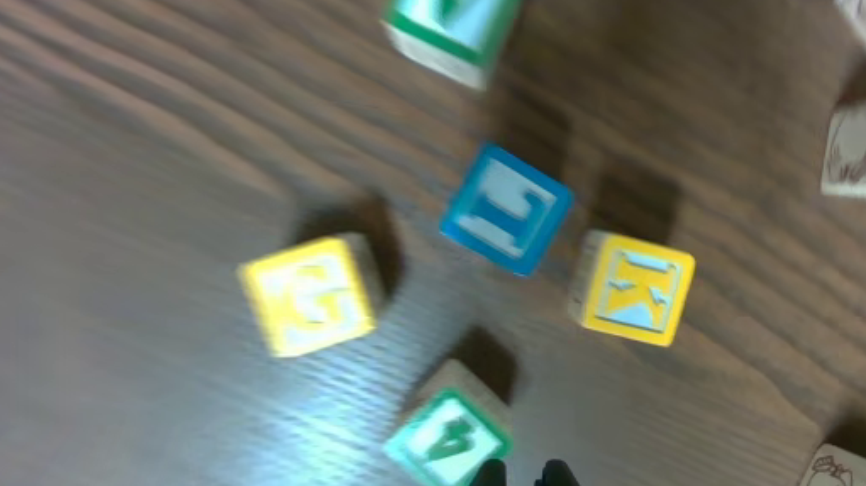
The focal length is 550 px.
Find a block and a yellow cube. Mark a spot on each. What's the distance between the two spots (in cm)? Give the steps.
Block: at (510, 204), depth: about 16.4 cm
Yellow cube: at (636, 273), depth: about 17.0 cm
Offset in the image plane: about 4.4 cm
Depth offset = 17.0 - 16.4 = 0.6 cm
Distance = sqrt(offset in the image plane^2 + depth offset^2) = sqrt(4.4^2 + 0.6^2) = 4.4 cm
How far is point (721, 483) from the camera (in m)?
0.217
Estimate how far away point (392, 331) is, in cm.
19.7
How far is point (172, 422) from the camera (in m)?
0.196
